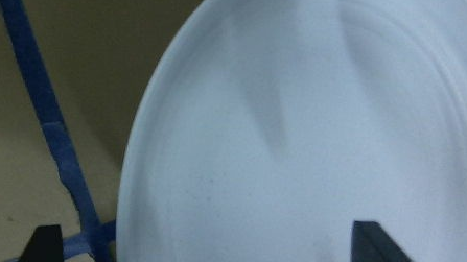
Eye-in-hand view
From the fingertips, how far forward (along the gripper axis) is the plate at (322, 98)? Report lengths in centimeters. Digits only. 5.5
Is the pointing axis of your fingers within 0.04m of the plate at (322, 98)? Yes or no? No.
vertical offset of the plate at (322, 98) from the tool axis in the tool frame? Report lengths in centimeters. 3.6 up
